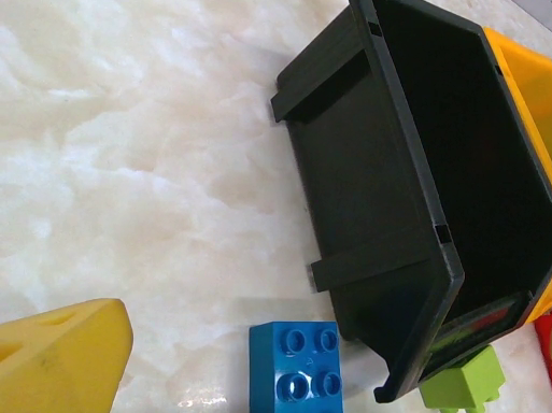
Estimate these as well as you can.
(1) End effector frame, image vertical: up or down toward the studs-up blue brick? Return JSON.
Solution: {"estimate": "down"}
(2) Is the black bin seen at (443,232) leftward or rightward of the gripper? Return JSON.
Solution: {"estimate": "right"}
(3) For alignment with the studs-up blue brick, what lateral step should the arm take? Measure in mm. Return JSON. Count right as positive.
Solution: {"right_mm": -17}
(4) Would moving the gripper 90 mm in its pointing direction leave it still before the studs-up blue brick? Return JSON.
Solution: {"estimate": false}
